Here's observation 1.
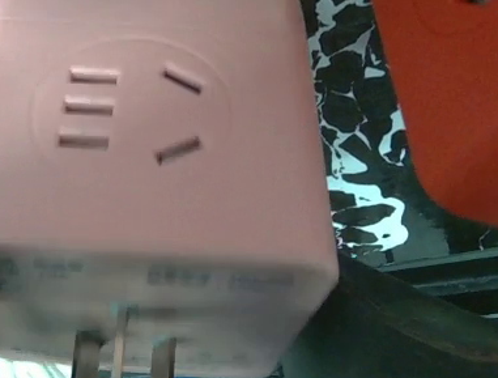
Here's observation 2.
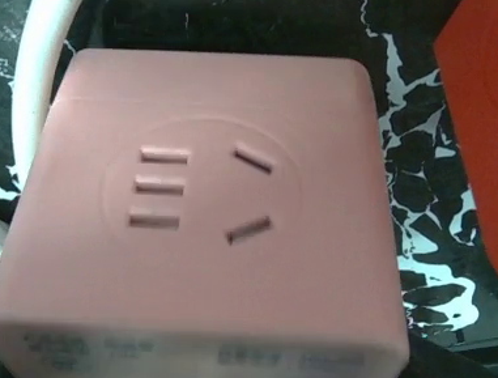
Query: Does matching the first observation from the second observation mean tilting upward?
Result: no
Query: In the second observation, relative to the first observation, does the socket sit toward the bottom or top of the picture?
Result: bottom
